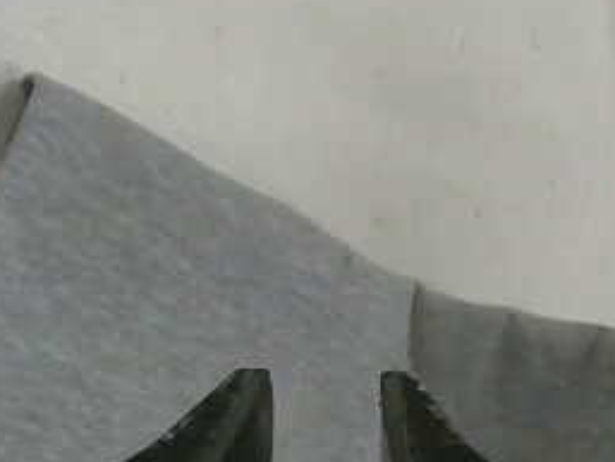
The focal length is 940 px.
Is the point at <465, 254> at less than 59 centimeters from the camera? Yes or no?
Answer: Yes
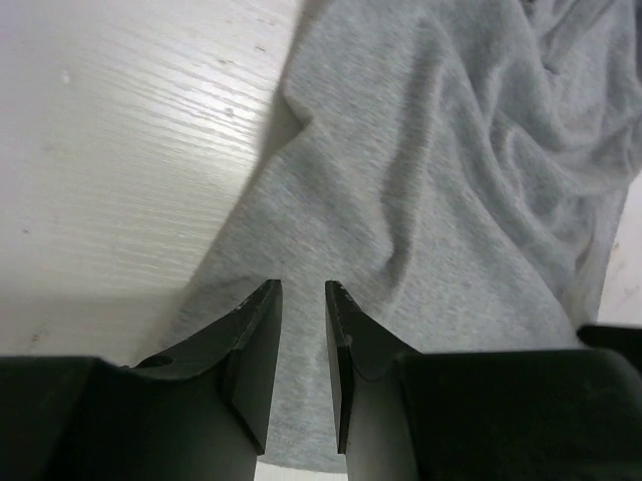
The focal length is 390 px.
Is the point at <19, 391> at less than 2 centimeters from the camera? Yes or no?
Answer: No
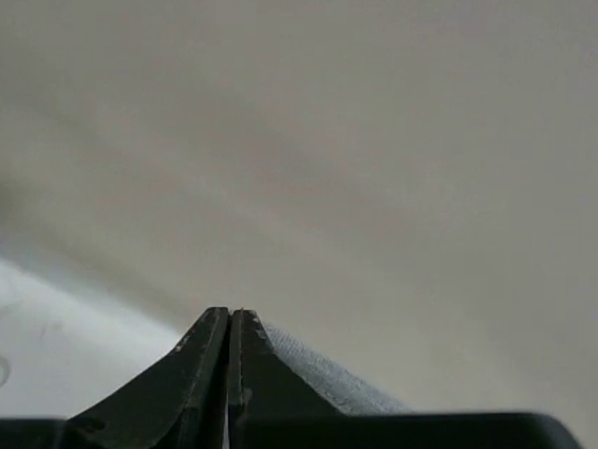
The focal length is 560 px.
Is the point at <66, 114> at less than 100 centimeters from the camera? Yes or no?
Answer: Yes
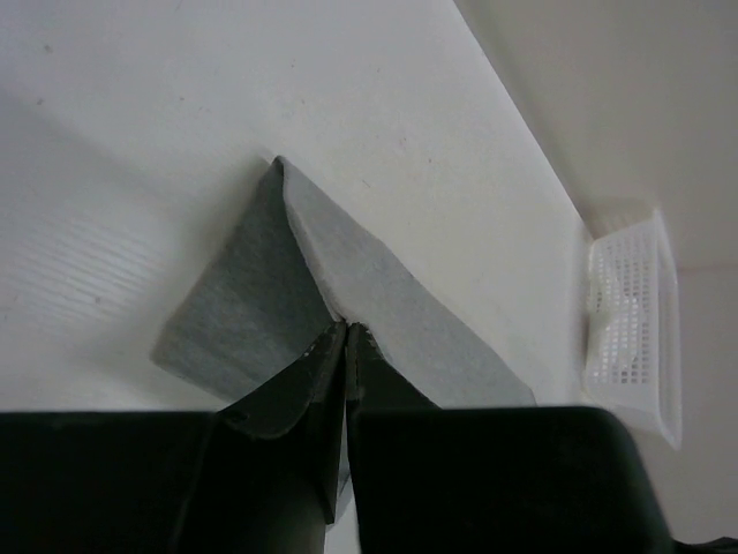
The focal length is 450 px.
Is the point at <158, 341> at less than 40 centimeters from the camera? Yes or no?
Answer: Yes
